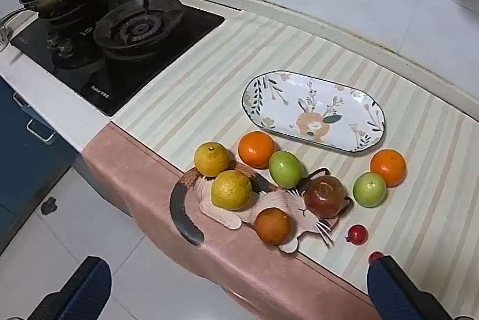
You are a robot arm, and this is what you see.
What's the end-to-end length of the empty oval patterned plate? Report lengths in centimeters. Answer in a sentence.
It's about 28.7 centimetres long.
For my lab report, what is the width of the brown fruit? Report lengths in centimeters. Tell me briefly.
Best guess: 5.5 centimetres.
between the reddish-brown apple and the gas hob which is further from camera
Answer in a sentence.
The more distant is the gas hob.
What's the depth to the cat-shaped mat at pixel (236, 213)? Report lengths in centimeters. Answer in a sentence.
The cat-shaped mat sits about 51.4 centimetres away.
